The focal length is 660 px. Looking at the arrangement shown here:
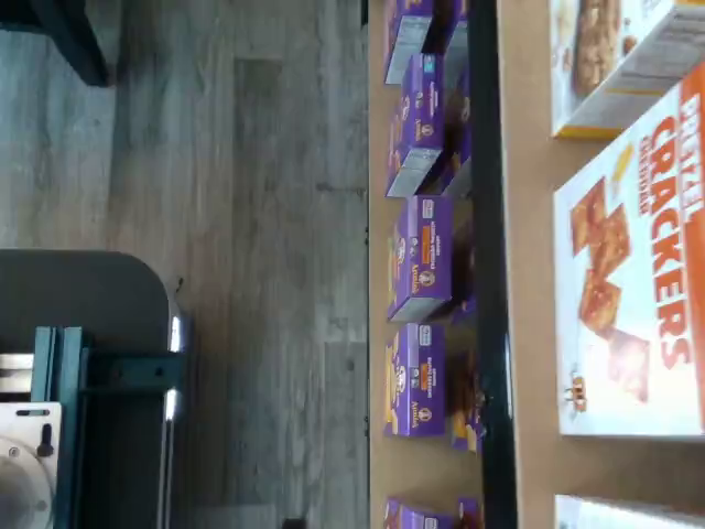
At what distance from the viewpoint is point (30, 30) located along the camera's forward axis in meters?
1.119

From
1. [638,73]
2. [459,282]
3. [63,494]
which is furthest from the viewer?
[459,282]

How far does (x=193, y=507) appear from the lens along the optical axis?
3.292ft

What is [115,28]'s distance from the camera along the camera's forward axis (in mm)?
1168

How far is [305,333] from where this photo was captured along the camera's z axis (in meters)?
1.081

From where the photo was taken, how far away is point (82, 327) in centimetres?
71.9

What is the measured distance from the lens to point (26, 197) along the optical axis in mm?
1078

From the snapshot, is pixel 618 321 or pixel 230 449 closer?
pixel 618 321

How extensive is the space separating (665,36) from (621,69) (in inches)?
1.17

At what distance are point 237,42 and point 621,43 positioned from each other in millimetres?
978

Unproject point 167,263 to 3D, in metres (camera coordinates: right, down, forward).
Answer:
(-0.314, -0.020, 1.079)

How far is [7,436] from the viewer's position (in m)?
0.623

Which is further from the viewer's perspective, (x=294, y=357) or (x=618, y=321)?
(x=294, y=357)

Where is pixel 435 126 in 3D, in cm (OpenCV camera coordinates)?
(9.9, -20.1, 89.0)

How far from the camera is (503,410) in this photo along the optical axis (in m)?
0.388

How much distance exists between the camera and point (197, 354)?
105.4 centimetres

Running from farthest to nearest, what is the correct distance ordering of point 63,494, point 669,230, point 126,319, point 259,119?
point 259,119
point 126,319
point 63,494
point 669,230

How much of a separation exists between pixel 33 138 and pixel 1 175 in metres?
0.080

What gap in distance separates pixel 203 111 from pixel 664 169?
989 mm

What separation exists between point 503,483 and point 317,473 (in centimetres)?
69.6

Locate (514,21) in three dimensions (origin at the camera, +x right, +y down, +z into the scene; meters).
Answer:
(0.096, -0.160, 0.420)

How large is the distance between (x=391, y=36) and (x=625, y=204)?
791 millimetres

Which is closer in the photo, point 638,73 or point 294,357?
point 638,73
